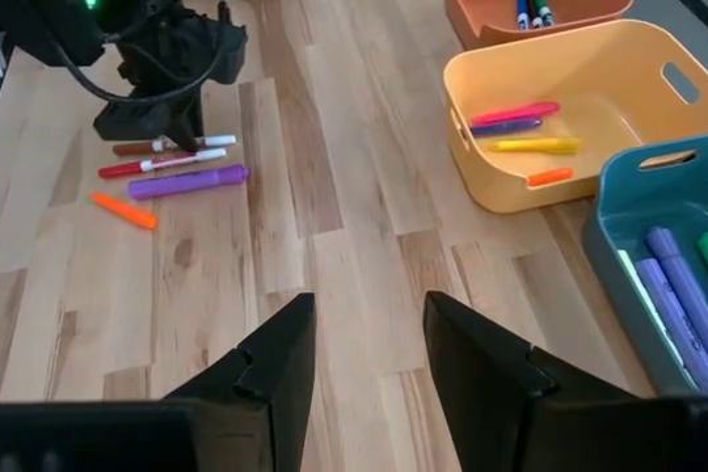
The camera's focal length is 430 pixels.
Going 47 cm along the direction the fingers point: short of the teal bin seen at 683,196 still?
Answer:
nope
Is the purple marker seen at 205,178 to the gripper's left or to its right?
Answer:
left
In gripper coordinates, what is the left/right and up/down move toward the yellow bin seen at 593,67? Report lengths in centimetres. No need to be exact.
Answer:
right: 25; up: 7
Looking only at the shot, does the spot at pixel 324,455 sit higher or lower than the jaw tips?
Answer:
lower
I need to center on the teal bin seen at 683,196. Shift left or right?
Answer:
right
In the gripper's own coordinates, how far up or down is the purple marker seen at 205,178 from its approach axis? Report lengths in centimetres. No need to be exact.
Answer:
down: 4
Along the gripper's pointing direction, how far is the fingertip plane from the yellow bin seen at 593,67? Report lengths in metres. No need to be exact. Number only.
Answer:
0.35
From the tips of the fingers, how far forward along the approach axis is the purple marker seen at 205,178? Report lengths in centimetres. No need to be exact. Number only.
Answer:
32
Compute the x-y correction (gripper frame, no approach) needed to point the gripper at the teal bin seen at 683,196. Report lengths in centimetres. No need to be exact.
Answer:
right: 29; down: 4
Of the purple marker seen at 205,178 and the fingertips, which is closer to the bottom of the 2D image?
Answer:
the fingertips
